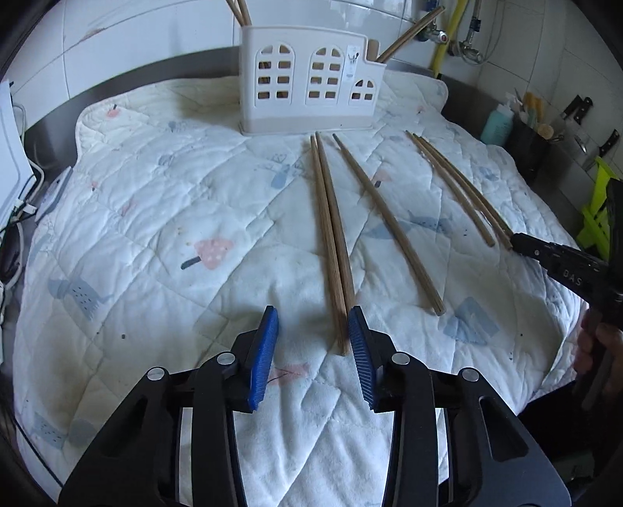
<question>Estimate how far from the lens the white quilted mat at x=156, y=218 is. Tell me briefly.</question>
<answer>Maybe 0.166 m.</answer>
<question>Estimate how far from the lens the white plastic utensil holder at x=308, y=86 is. Tell me briefly.</question>
<answer>Maybe 0.240 m.</answer>
<question>Estimate how far from the lens pixel x=463, y=142 is. Tell me briefly.</question>
<answer>Maybe 0.370 m.</answer>
<question>Estimate how far from the lens pixel x=334, y=185 is. Tell me briefly.</question>
<answer>Maybe 0.214 m.</answer>
<question>Estimate how far from the lens pixel x=257, y=172 is. Tell me briefly.</question>
<answer>Maybe 0.215 m.</answer>
<question>Estimate how far from the lens pixel x=171, y=163 is. Tell me briefly.</question>
<answer>Maybe 0.220 m.</answer>
